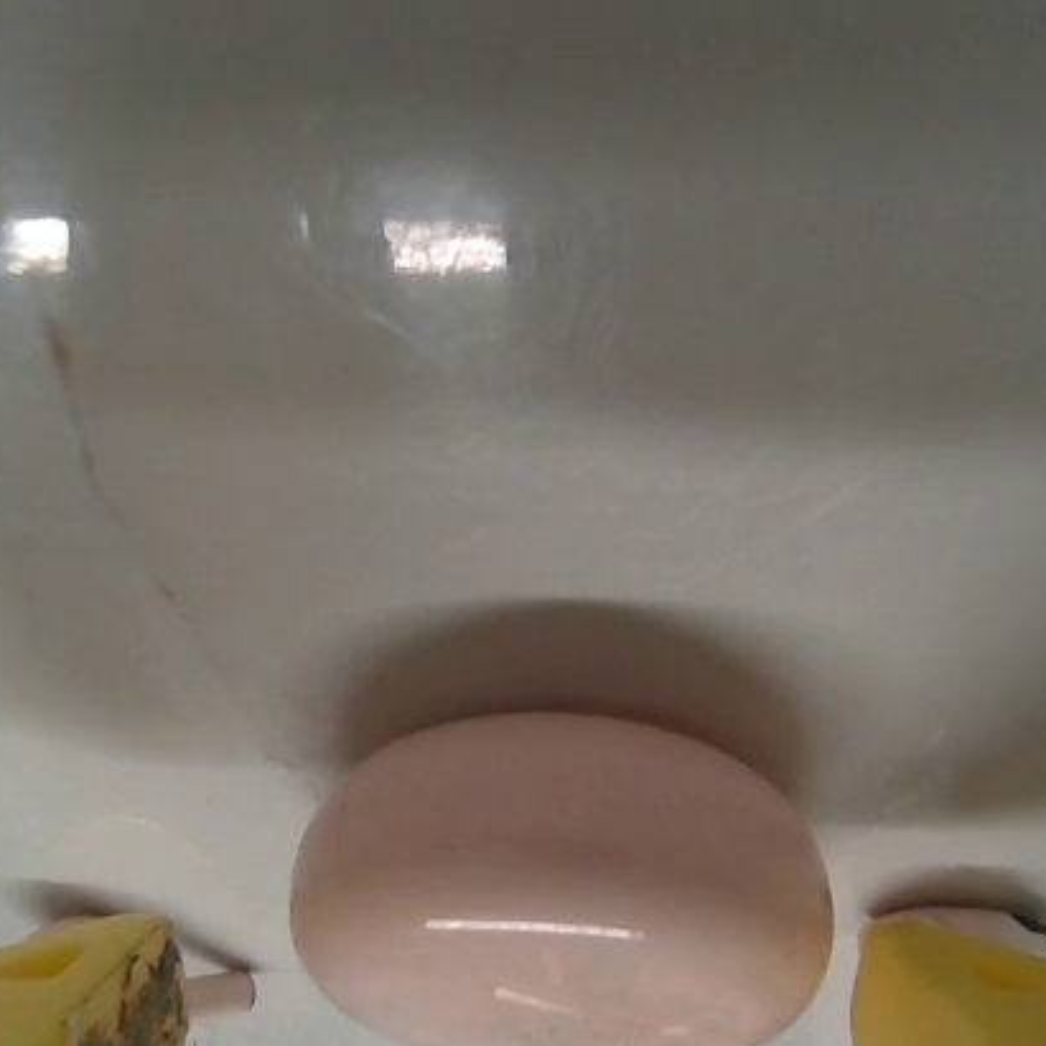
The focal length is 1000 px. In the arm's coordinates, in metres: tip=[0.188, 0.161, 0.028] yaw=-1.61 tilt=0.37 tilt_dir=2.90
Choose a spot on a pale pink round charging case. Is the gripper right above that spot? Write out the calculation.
Pale pink round charging case: pixel (581, 894)
Spot straight below the gripper: (521, 965)
Offset right in the image ≈ 0.004 m
Offset up in the image ≈ 0.022 m
Image right, in the arm's axes = (cos(yaw), sin(yaw)) = (cos(-1.61), sin(-1.61)) = (-0.039, -0.999)
Image up, in the arm's axes = (-sin(yaw), cos(yaw)) = (0.999, -0.039)
Move = offset right · image right + offset up · image up = 0.004 · (-0.039, -0.999) + 0.022 · (0.999, -0.039) = (0.022, -0.005) m
Target = tip + move = (0.188, 0.161) + (0.022, -0.005) = (0.210, 0.156) m
Length of the move = √(0.022² + (-0.005)²) = 0.023 m
Lined up (within 0.02 m)? 0.023 ≥ 0.02, so no
